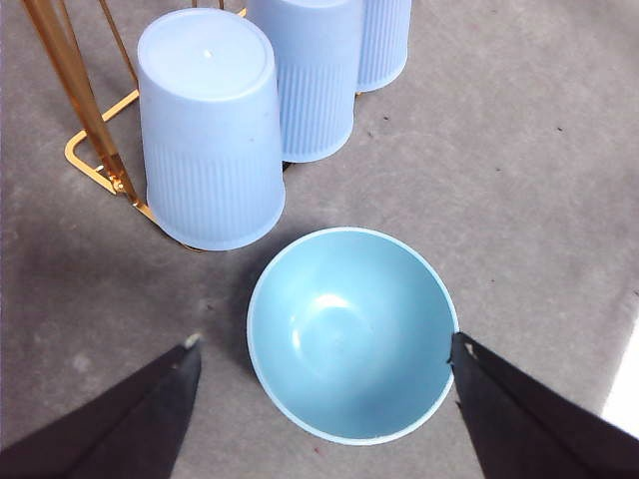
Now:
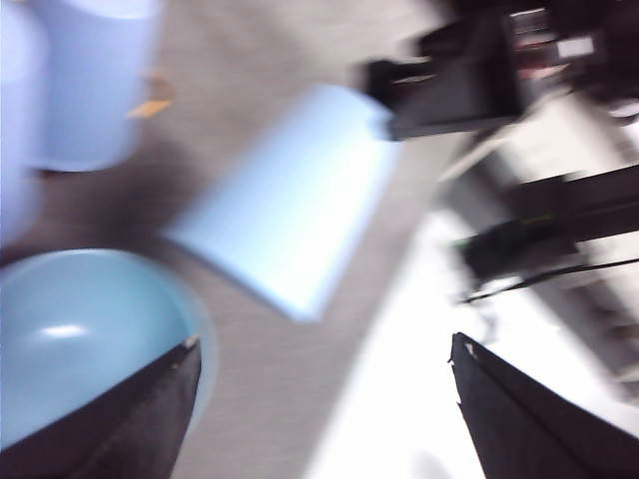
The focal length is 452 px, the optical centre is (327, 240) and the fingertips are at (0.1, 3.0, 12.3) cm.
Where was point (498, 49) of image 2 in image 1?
out of view
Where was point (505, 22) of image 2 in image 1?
out of view
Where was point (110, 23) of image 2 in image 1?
[326, 13]
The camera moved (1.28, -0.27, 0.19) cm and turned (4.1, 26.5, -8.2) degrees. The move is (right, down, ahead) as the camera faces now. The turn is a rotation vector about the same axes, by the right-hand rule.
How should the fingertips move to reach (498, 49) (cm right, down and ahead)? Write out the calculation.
Match in image 1: out of view, so can't triangulate
Depth ≈ 23.5 cm
Right of the camera ≈ 8.8 cm
Down from the camera ≈ -9.8 cm
Offset = (right, down, depth) - fingertips = (8.8, -9.8, 23.5) - (0.1, 3.0, 12.3) = (8.7, -12.8, 11.2) cm
Between the fingers? no
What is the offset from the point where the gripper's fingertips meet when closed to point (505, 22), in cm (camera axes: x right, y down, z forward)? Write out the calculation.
Match in image 1: out of view, so can't triangulate
Depth ≈ 22.9 cm
Right of the camera = (x - centre x) × depth / focal length = (505 - 327) × 22.9 / 452 = 9.0 cm
Down from the camera = (y - centre y) × depth / focal length = (22 - 240) × 22.9 / 452 = -11.0 cm
Offset = (right, down, depth) - fingertips = (9.0, -11.0, 22.9) - (0.1, 3.0, 12.3) = (8.9, -14.0, 10.6) cm
Between the fingers? no
